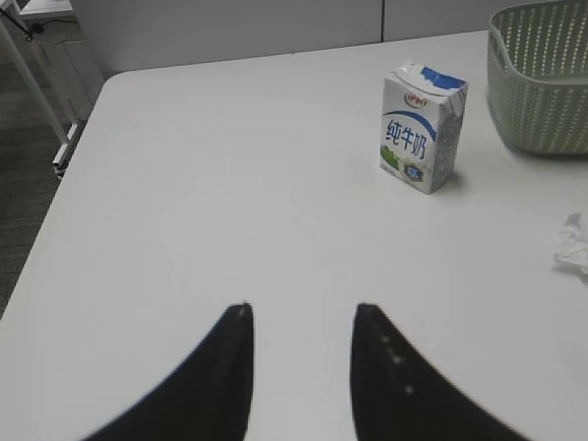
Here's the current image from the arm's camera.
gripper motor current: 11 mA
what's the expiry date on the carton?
Can't tell from this photo
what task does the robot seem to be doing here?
Possibly tidying the table, not certain
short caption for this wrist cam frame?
Gripper over a mostly clear white table
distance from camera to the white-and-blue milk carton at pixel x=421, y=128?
0.423 m
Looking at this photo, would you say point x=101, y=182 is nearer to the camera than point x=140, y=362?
Nope
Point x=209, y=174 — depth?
0.520 m
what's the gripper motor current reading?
The gripper motor current reads 11 mA.
